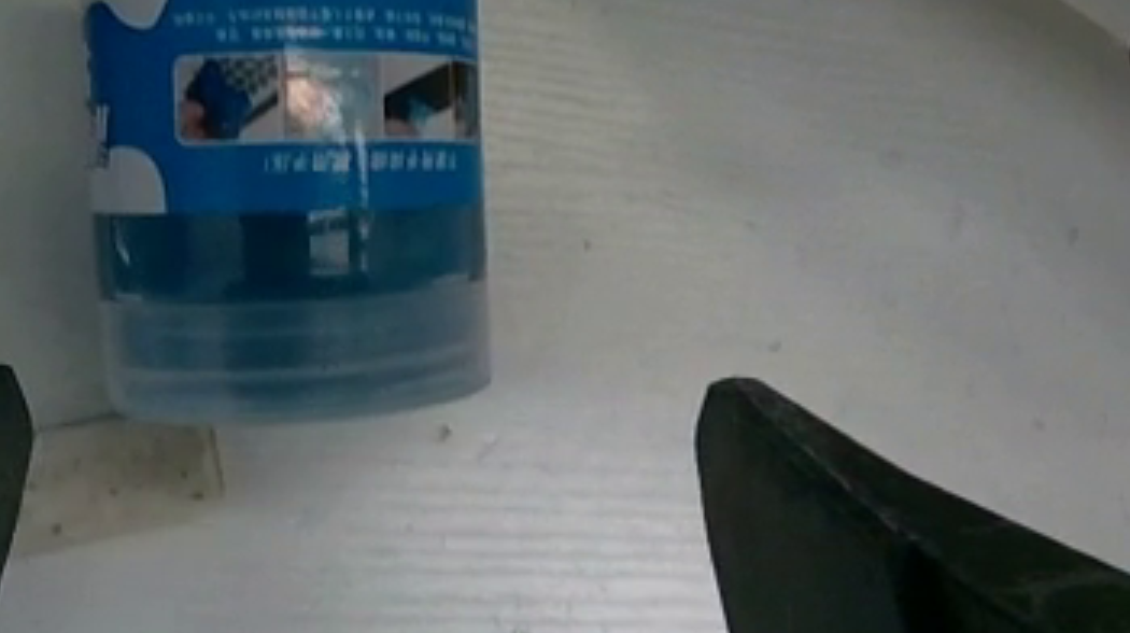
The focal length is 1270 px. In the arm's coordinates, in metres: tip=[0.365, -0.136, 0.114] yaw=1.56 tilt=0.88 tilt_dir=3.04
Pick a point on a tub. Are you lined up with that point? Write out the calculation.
Tub: at (292, 172)
Spot straight below the gripper: (341, 374)
Gap right in the image ≈ -0.007 m
Gap up in the image ≈ 0.029 m
Image right, in the arm's axes = (cos(yaw), sin(yaw)) = (cos(1.56), sin(1.56)) = (0.011, 1.000)
Image up, in the arm's axes = (-sin(yaw), cos(yaw)) = (-1.000, 0.011)
Move = gap right × image right + gap up × image up = -0.007 × (0.011, 1.000) + 0.029 × (-1.000, 0.011) = (-0.029, -0.007) m
Goal = tip + move = (0.365, -0.136) + (-0.029, -0.007) = (0.336, -0.143) m
Distance to move = √((-0.029)² + (-0.007)²) = 0.030 m
Lined up (within 0.02 m)? 0.030 ≥ 0.02, so no
